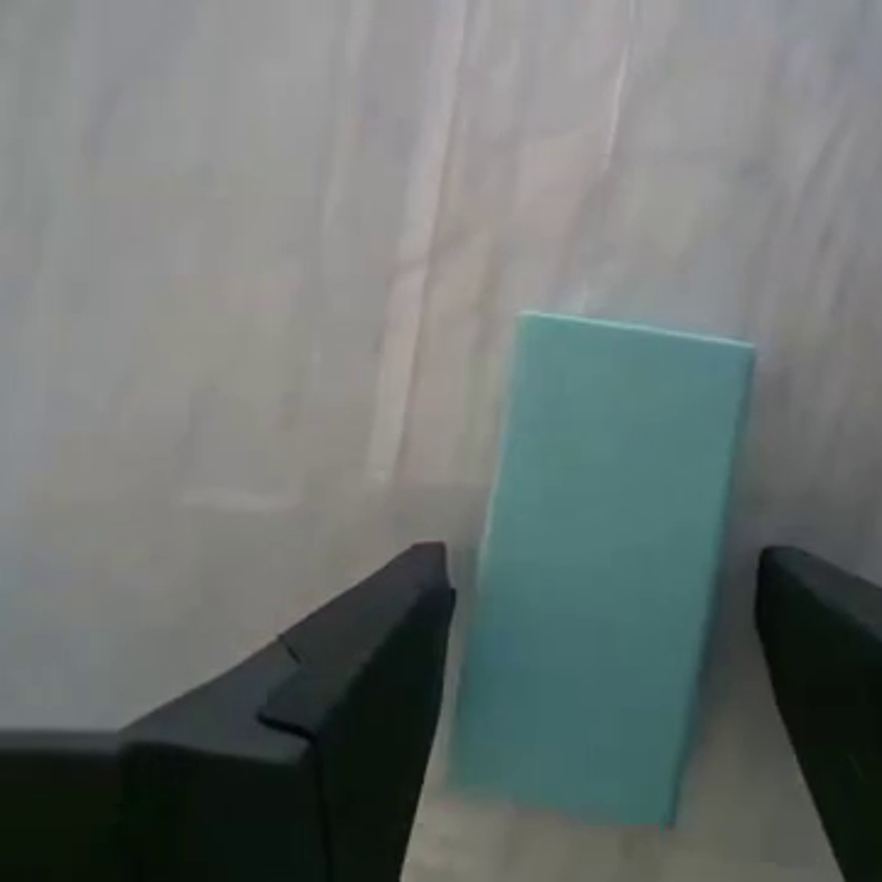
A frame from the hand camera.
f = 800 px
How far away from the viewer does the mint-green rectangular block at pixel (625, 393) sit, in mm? 92 mm or so.
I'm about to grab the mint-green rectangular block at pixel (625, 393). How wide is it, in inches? Close to 1.1 in.
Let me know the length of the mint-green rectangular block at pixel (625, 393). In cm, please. 5.7 cm end to end.
